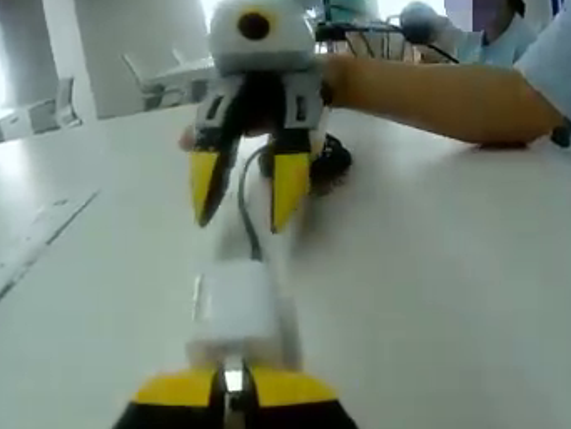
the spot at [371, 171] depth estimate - 12.7 in
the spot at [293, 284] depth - 7.6 in
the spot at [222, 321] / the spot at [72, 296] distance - 5.3 in
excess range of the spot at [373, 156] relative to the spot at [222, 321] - 9.6 in
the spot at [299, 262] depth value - 8.3 in
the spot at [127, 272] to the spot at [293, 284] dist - 4.2 in
